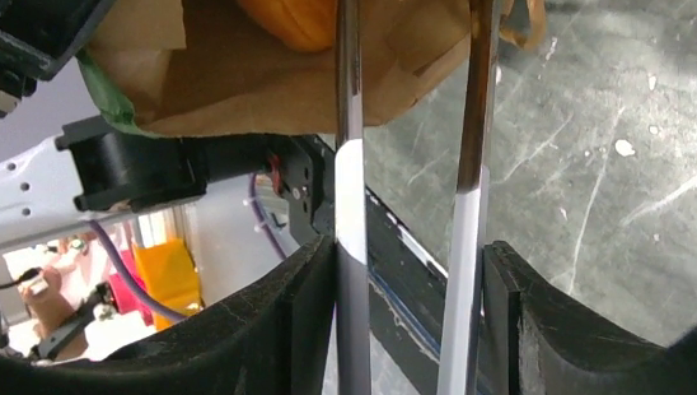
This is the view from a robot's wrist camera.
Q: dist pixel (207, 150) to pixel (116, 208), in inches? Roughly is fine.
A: 3 inches.
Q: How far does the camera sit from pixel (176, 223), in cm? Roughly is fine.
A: 104 centimetres.
